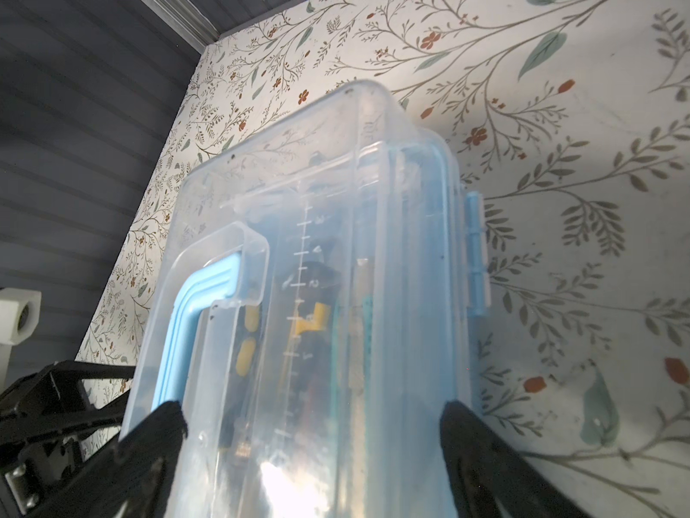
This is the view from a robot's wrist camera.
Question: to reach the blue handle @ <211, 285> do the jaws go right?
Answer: no

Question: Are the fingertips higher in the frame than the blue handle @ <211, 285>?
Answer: No.

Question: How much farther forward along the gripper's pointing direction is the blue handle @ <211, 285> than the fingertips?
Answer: Something like 7.5cm.

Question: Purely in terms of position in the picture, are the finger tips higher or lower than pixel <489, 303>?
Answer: The finger tips are lower in the picture.

